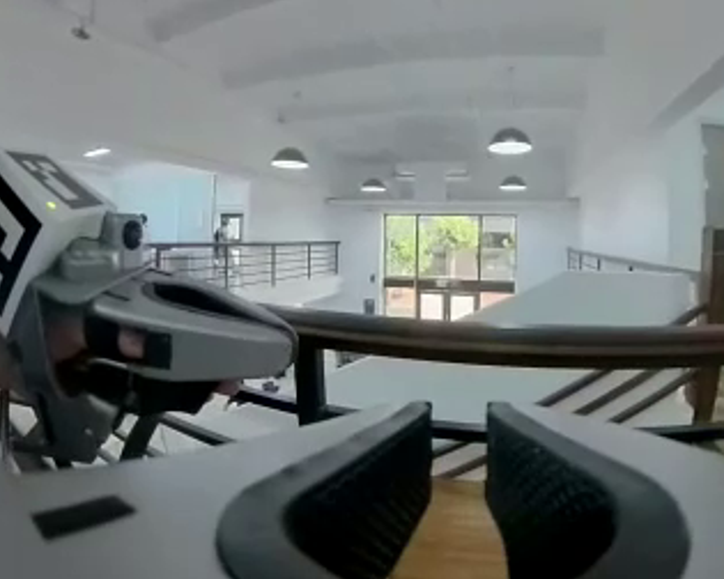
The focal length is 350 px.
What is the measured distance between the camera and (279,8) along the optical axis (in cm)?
308.1

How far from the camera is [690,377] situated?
5.018 ft

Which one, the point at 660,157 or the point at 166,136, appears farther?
the point at 166,136

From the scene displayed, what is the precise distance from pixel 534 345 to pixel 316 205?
582.6 centimetres

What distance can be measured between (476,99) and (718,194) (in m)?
3.342

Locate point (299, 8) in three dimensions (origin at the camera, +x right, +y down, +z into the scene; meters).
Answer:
(-0.846, -2.896, 3.056)

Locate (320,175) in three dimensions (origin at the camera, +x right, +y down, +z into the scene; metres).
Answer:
(-0.770, -1.930, 5.933)

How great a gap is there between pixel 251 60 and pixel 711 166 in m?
5.584

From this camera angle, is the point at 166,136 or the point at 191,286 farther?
the point at 166,136

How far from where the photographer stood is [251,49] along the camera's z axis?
3.895 meters

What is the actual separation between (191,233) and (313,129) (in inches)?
106.84

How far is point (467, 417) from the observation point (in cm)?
212.9

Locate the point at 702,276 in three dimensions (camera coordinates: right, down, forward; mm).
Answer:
(1973, 12, 1426)

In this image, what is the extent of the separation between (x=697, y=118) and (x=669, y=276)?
1819 mm

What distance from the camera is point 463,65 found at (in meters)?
3.524

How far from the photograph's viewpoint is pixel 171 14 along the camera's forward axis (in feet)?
10.624

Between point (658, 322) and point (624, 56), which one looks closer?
point (658, 322)

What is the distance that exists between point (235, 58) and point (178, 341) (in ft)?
17.305

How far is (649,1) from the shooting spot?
1.420 meters

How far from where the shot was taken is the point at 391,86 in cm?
424.3

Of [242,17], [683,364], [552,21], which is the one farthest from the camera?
[242,17]

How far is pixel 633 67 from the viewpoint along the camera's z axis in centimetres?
197.8

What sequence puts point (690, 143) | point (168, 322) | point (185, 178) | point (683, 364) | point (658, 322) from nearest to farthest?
point (168, 322), point (683, 364), point (658, 322), point (690, 143), point (185, 178)
